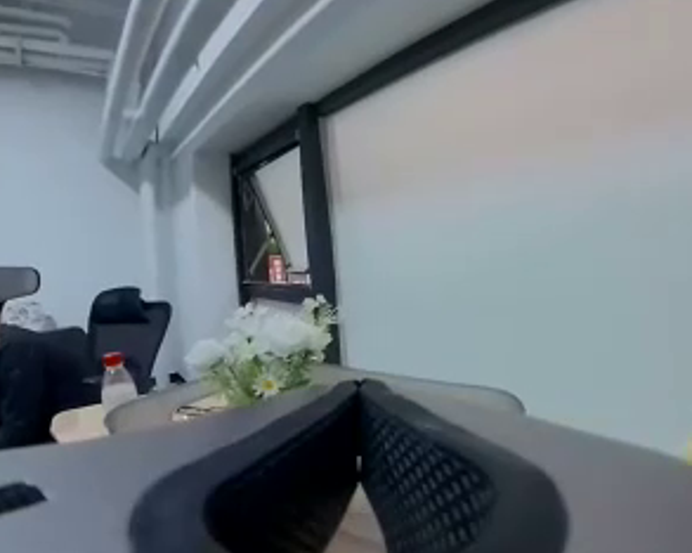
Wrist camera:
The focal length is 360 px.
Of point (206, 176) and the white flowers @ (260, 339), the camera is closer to the white flowers @ (260, 339).
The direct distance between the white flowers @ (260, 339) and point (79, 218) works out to 2.7 m.
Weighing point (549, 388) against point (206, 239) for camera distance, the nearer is point (549, 388).
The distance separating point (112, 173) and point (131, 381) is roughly 2.5 m.
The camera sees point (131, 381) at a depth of 0.6 m.
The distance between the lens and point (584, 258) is 0.8 m.
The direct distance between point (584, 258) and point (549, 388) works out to 0.4 m.
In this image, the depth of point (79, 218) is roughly 2.3 m.
